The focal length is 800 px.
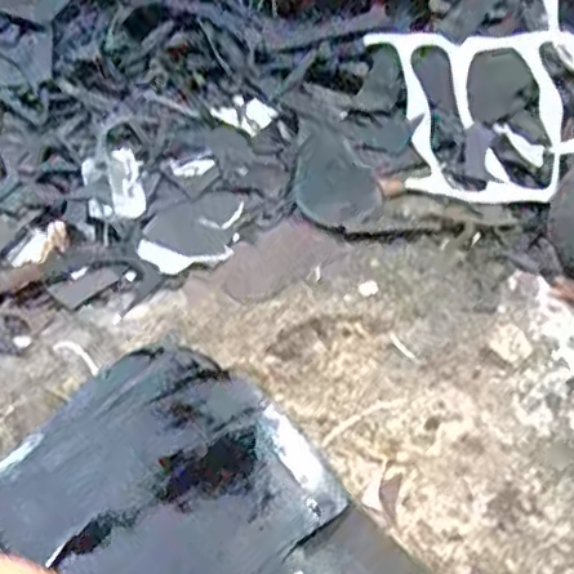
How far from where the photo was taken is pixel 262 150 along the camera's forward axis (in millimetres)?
946

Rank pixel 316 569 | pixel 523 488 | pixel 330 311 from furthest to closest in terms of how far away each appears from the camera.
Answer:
pixel 330 311 → pixel 523 488 → pixel 316 569

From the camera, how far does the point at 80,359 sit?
71.9 cm

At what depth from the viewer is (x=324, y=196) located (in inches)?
35.58

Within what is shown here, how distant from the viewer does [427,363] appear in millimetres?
786

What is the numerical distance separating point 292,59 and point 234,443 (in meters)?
0.547

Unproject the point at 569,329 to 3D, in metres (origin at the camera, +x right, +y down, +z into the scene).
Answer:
(0.281, 0.046, 0.830)

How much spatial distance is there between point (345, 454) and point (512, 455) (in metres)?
0.153

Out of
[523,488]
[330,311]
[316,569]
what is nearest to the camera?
[316,569]

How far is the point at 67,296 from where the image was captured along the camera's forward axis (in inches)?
31.26

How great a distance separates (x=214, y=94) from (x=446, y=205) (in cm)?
29.8

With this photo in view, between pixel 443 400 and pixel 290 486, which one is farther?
pixel 443 400

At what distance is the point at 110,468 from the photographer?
0.619m

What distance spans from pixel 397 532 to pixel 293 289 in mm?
262

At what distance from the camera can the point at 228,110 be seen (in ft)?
3.176

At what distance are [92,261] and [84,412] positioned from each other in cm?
21.1

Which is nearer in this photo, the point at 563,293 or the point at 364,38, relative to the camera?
the point at 563,293

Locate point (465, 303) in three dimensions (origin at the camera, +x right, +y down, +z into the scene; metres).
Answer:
(0.179, 0.019, 0.834)

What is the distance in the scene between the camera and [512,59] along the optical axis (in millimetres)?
1043

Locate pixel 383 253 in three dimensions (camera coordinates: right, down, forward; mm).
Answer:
(99, -32, 850)

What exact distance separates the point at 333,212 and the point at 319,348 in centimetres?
18.0

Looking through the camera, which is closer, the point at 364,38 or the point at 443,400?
the point at 443,400

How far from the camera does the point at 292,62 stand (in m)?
1.025
